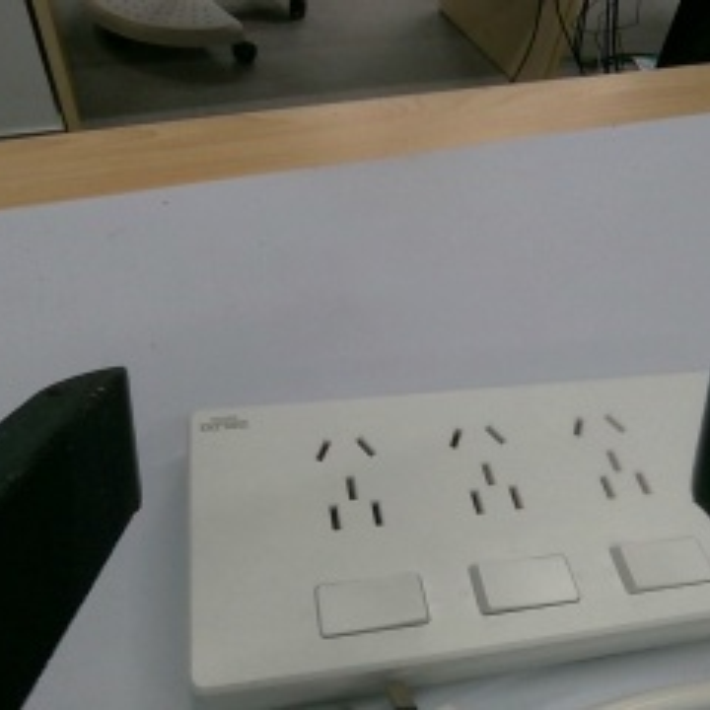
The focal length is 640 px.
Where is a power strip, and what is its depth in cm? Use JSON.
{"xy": [448, 536], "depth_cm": 18.9}
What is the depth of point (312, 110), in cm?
42.8
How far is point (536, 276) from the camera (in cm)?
30.8
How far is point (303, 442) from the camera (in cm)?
20.7
